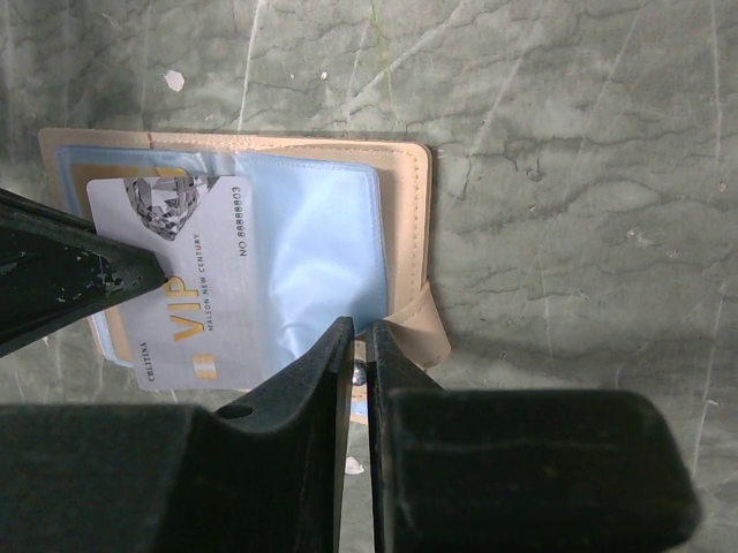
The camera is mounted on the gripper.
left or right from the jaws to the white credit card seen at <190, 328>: left
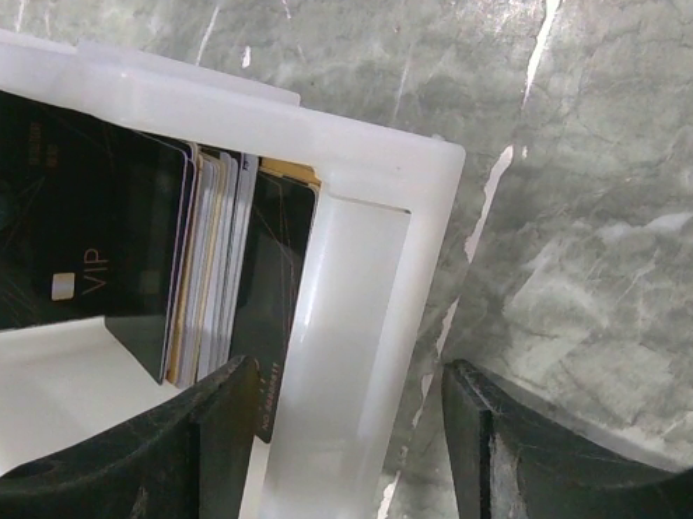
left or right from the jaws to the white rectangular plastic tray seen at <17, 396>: left
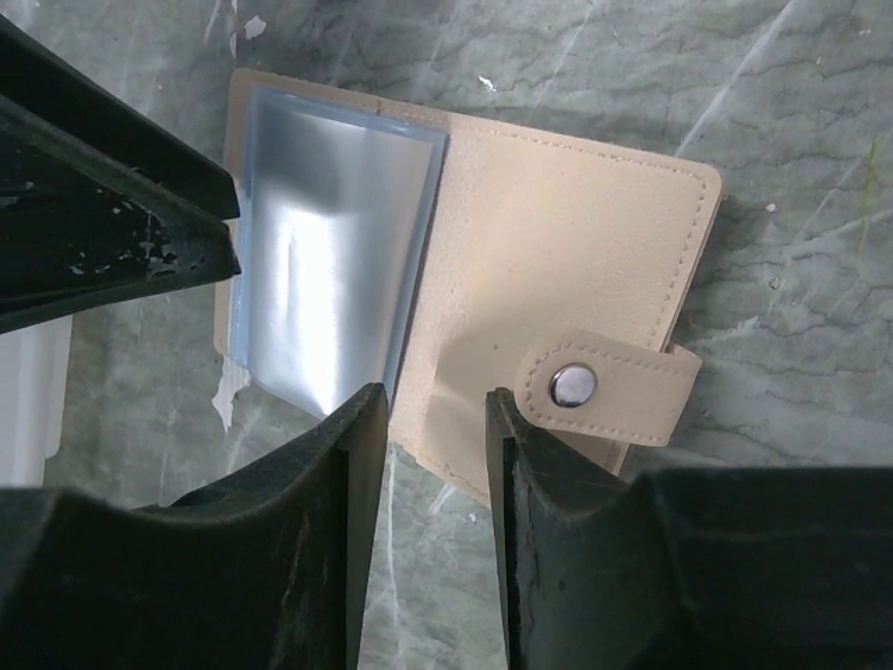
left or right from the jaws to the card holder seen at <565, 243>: right
